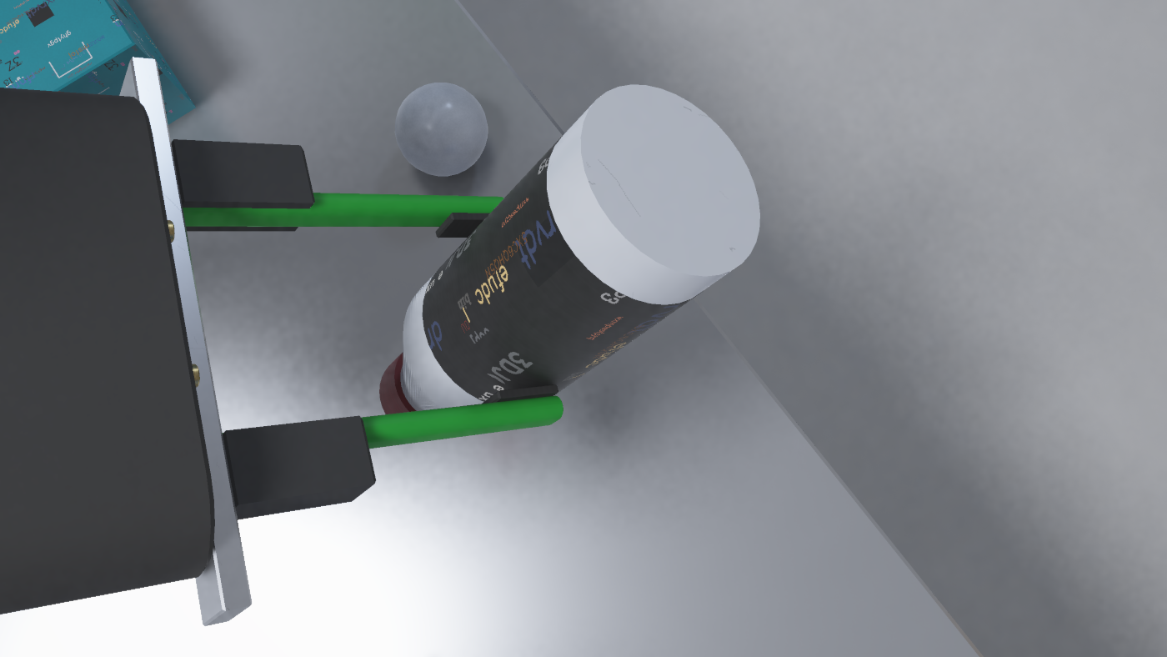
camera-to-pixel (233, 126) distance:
50.4 centimeters
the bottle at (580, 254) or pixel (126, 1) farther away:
Pixel (126, 1)
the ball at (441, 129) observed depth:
45.9 centimeters
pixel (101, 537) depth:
19.4 centimeters
